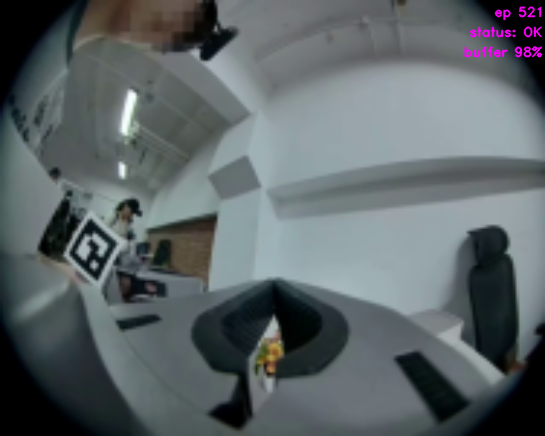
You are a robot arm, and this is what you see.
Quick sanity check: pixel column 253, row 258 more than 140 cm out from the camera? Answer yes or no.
No
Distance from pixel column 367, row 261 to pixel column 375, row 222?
Approximately 19.2 cm
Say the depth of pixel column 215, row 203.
Approximately 111.3 cm
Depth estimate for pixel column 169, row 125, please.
Approximately 186.6 cm
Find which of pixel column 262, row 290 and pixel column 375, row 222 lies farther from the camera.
Pixel column 375, row 222
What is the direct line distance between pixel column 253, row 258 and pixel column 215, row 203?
Approximately 73.5 cm
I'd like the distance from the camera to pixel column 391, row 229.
Approximately 49.1 cm
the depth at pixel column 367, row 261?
Approximately 51.3 cm
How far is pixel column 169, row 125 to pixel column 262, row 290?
Approximately 335.9 cm
